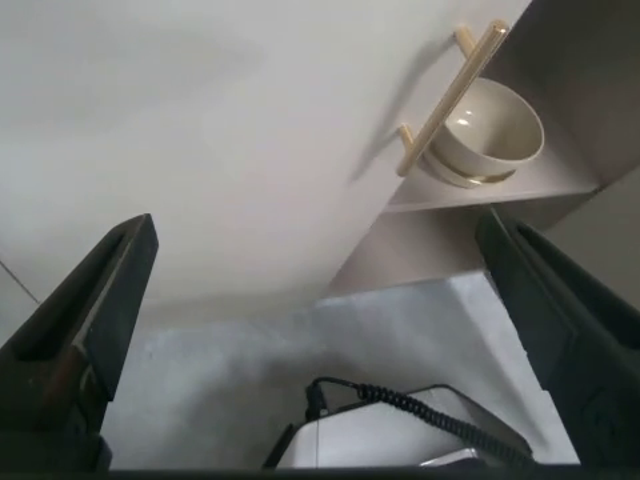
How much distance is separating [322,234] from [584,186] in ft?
1.432

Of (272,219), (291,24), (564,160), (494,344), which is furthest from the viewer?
(494,344)

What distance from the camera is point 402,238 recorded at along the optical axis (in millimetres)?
915

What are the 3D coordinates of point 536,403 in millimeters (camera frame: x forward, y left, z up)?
(948, -460, -349)

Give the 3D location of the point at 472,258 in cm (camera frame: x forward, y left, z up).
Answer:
(94.2, -32.1, -3.9)

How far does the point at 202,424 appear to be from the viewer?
2.459 feet

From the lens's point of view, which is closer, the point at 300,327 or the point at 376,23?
the point at 376,23

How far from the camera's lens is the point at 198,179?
0.372 m

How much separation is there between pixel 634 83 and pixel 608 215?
191 millimetres

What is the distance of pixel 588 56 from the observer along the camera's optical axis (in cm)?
69.3

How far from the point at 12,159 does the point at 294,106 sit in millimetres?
206

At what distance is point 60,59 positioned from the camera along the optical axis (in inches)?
9.15

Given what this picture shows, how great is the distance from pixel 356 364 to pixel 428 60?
26.98 inches

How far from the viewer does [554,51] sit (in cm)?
74.1

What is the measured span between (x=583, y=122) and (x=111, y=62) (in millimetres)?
724

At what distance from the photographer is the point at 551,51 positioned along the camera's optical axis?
746 mm

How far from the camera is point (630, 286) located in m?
0.693

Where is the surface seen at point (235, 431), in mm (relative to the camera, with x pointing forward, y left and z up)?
(763, 153, -345)

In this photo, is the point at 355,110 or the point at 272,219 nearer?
the point at 355,110

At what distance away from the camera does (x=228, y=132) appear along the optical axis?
0.328 m

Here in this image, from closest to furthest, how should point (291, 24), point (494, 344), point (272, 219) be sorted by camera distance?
point (291, 24), point (272, 219), point (494, 344)

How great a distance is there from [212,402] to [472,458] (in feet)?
1.437

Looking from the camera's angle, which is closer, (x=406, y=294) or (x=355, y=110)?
(x=355, y=110)
